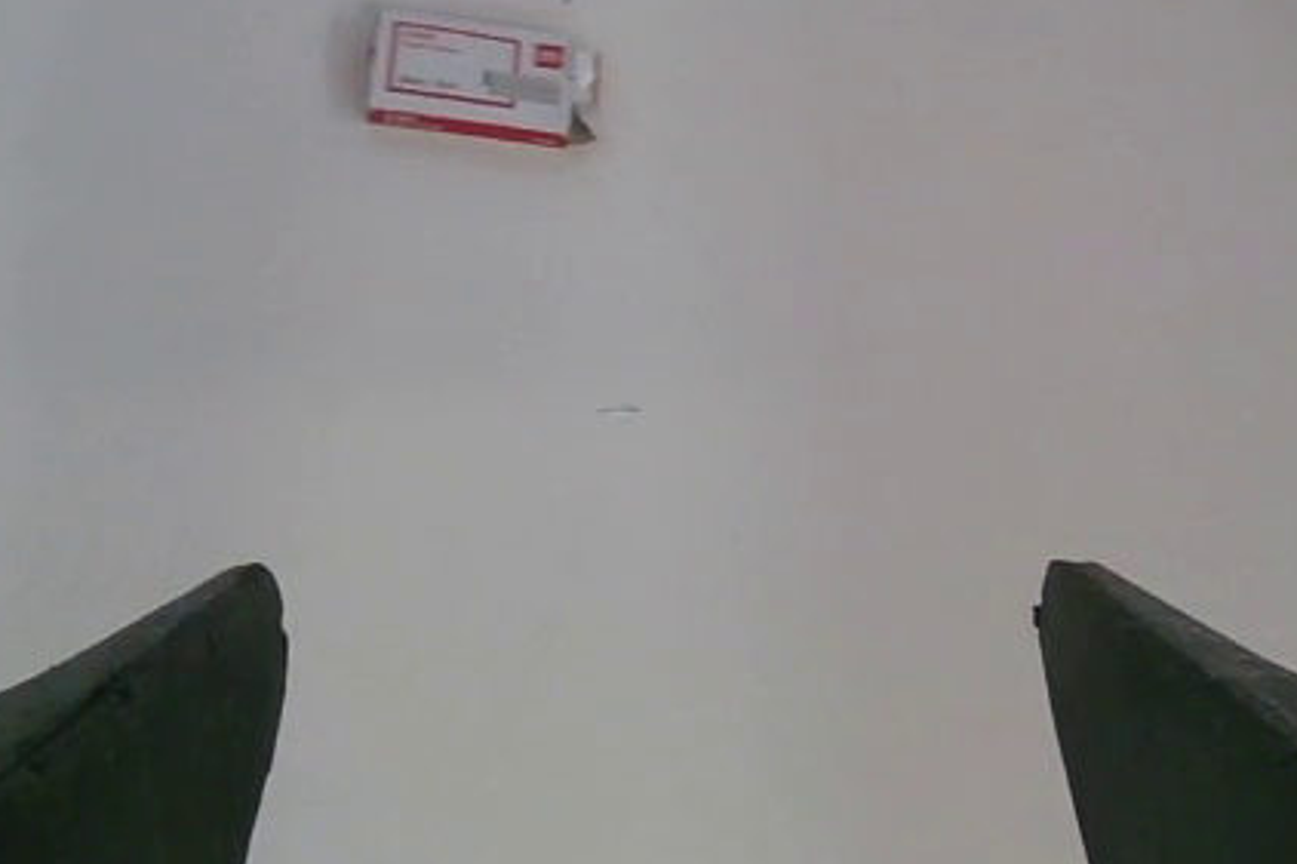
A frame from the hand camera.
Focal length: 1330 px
* **the small white staple box long side:** 8 cm.
